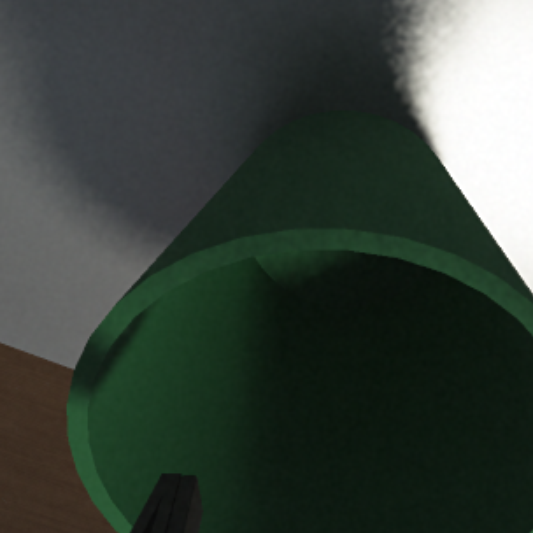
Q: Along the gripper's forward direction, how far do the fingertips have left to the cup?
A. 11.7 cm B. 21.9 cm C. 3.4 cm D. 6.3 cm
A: D
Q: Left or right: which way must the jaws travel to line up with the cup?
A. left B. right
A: A
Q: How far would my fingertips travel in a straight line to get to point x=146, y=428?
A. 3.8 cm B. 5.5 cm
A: B
